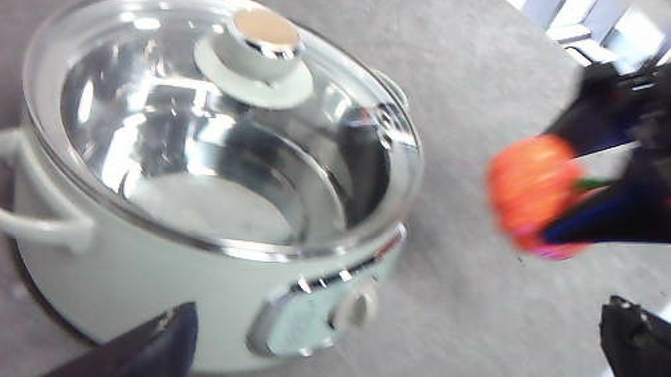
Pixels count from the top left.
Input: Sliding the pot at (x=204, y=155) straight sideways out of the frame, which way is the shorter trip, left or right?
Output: left
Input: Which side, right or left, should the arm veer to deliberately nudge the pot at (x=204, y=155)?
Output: left
